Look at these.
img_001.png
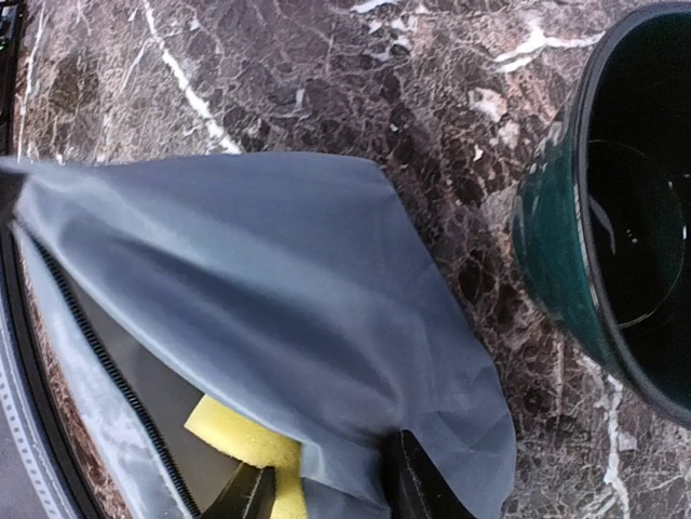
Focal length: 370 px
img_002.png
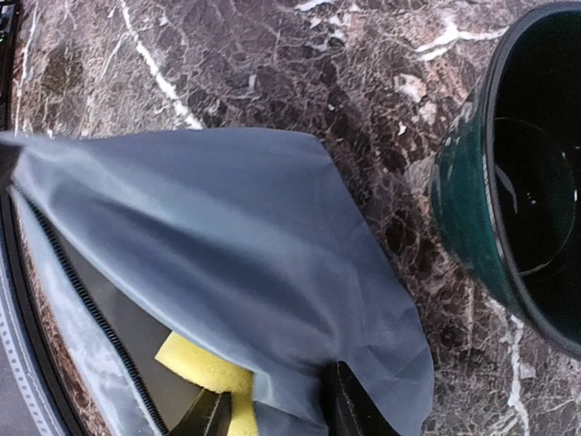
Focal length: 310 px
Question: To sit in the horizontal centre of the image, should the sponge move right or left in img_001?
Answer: Right

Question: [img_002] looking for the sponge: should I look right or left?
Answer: Left

